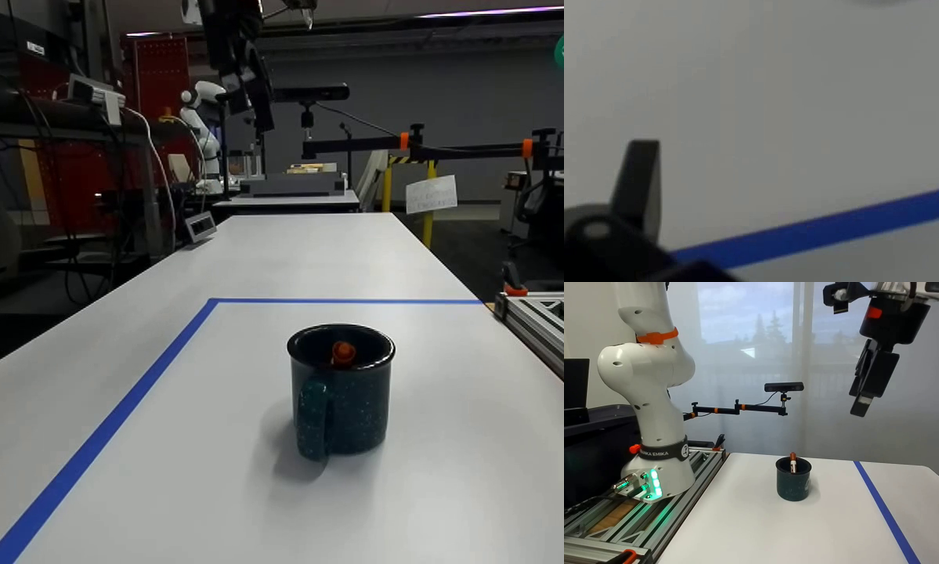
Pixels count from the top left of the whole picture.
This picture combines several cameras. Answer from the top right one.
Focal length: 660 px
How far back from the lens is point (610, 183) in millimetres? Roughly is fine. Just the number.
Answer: 454
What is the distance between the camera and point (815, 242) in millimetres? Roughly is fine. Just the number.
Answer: 499
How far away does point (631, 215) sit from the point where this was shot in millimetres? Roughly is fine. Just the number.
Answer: 126
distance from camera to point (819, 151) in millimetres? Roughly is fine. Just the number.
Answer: 487
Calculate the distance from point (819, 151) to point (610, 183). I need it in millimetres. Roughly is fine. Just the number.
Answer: 152
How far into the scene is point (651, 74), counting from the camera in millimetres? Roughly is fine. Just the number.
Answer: 448
